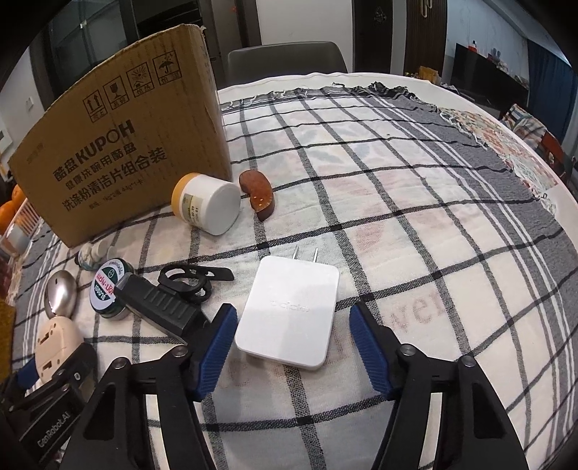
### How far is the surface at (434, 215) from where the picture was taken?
158 millimeters

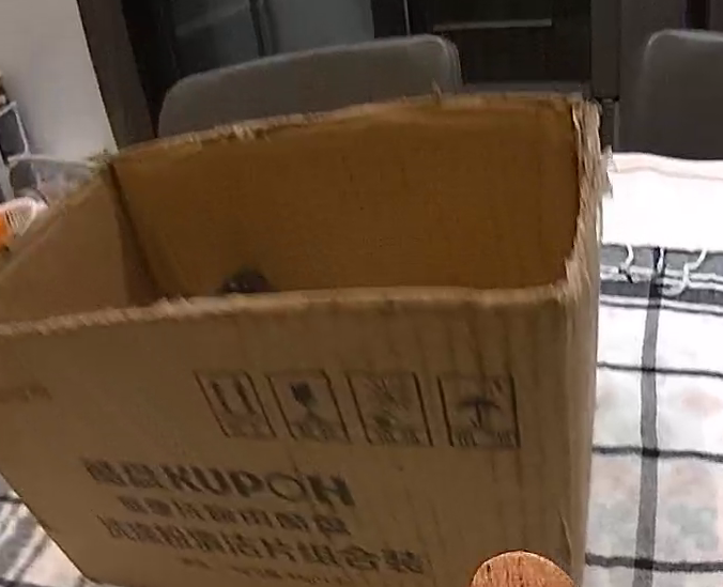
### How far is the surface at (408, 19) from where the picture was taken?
1466 millimeters

